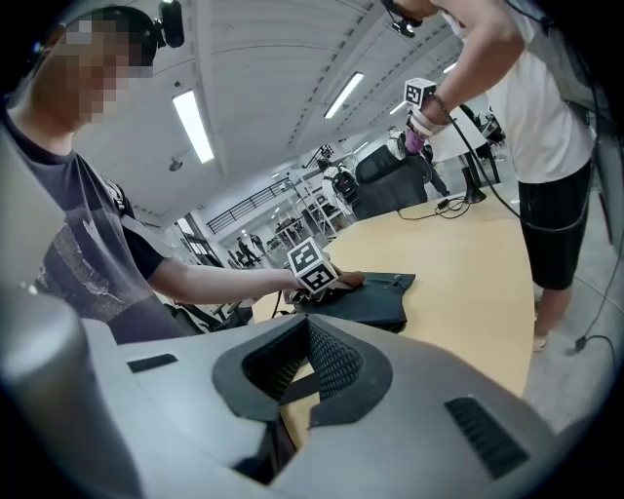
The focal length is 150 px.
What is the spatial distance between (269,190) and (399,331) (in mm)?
4559

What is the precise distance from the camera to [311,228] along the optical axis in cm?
434.2

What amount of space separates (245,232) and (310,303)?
13.797 feet

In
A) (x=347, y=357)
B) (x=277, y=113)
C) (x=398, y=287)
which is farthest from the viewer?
(x=277, y=113)

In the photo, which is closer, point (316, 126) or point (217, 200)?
point (316, 126)

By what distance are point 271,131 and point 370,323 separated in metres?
3.619

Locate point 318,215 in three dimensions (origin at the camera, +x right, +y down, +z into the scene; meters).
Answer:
(0.231, -0.777, 3.951)

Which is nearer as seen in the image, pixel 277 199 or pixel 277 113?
pixel 277 113

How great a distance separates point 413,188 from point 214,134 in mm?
2769

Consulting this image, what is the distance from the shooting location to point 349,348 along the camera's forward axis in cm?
6.4

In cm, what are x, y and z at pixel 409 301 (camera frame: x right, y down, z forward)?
(22.6, 13.1, 28.7)

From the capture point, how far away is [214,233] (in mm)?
3833

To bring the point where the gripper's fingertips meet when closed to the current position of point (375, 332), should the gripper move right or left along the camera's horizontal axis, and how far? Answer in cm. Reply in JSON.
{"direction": "right", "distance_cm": 4.6}

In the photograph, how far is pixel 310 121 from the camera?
2791mm

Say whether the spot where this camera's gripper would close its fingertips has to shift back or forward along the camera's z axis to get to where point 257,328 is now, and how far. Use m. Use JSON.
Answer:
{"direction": "back", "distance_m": 0.027}

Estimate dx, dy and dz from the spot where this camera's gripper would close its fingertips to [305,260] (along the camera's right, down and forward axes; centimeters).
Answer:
(-0.1, -2.1, 18.0)

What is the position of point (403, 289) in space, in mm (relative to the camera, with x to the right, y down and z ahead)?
(226, 110, 314)

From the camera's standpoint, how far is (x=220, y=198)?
3.858m

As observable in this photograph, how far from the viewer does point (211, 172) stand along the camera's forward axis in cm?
266.5

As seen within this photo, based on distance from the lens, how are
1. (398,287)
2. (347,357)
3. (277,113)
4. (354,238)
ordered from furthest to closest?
(277,113)
(354,238)
(398,287)
(347,357)

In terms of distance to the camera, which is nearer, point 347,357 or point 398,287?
point 347,357

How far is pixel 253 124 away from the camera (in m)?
2.131

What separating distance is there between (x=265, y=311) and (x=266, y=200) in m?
4.029

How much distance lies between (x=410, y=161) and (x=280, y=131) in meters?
3.204

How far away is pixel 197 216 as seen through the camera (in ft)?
12.037

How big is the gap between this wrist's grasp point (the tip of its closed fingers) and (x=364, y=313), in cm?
22.1

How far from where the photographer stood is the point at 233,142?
2274mm
